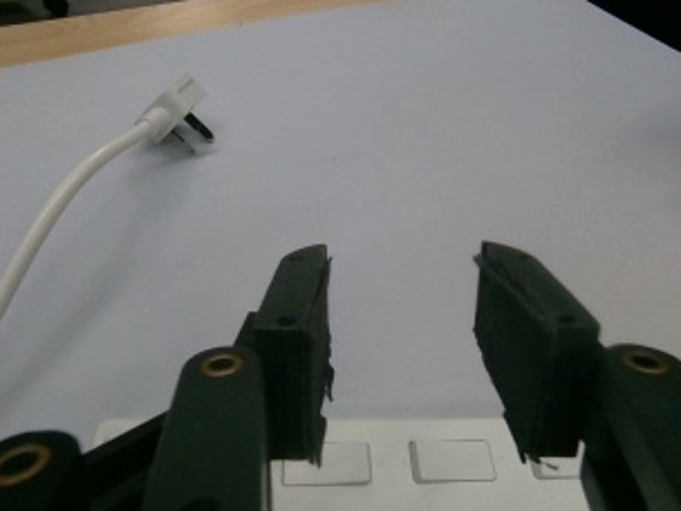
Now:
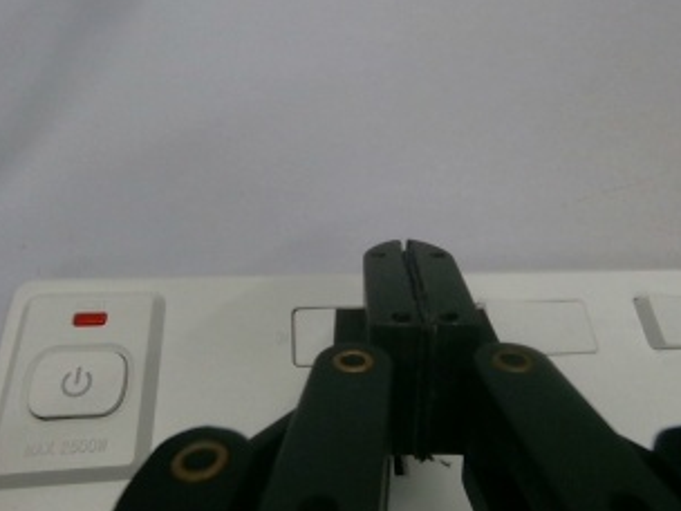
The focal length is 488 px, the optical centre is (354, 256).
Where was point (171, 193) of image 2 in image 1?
[199, 348]
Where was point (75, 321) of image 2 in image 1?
hidden
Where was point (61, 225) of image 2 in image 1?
[119, 371]
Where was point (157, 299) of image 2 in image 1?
hidden
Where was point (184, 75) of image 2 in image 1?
[213, 256]
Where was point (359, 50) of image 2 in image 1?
[342, 236]
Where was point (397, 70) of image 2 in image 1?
[369, 252]
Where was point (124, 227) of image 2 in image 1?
[164, 374]
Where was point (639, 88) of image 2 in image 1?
[552, 266]
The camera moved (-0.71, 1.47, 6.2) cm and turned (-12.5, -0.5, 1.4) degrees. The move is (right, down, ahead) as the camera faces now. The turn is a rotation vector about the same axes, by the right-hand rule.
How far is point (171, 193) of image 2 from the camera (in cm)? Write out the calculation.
Same point in image 1: (199, 348)
Lens distortion: small
With the camera's turn undone = (199, 348) rotated by (12.5, 0.5, -1.4) degrees = (207, 244)
Disparity in y = 244 - 193 = 51 px
Pixels from centre = 244 - 256 = -12 px
Depth = (focal length * move down - pixels from centre * move ahead) / disparity = (488 * 1.47 - (-12) * 6.2) / 51 = (717.36 - (-74.4)) / 51 = 791.76 / 51 = 15.5 cm
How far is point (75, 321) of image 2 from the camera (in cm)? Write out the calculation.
Same point in image 1: hidden, so can't triangulate
Depth by eye ≈ 10.3 cm
